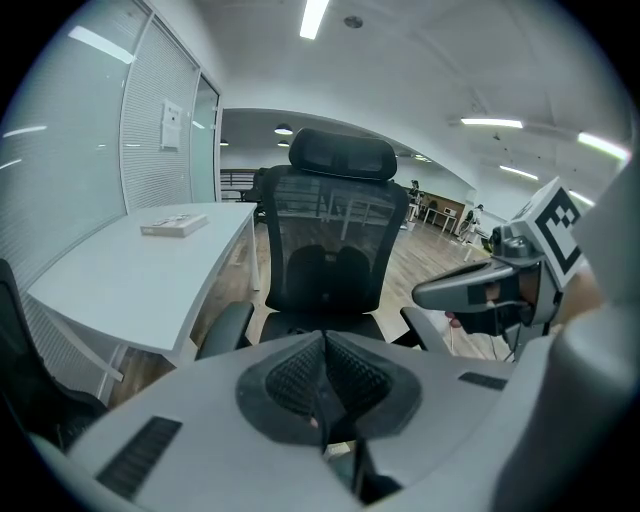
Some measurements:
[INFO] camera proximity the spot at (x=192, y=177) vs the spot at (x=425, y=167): the spot at (x=192, y=177)
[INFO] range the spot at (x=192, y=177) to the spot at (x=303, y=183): 2.08 m
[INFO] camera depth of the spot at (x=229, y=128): 2.76 m
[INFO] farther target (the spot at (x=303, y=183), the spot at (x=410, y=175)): the spot at (x=410, y=175)
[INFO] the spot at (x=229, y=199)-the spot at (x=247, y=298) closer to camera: the spot at (x=247, y=298)
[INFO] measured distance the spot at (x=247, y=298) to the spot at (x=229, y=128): 4.27 m
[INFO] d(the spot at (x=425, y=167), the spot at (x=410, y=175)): 0.71 m
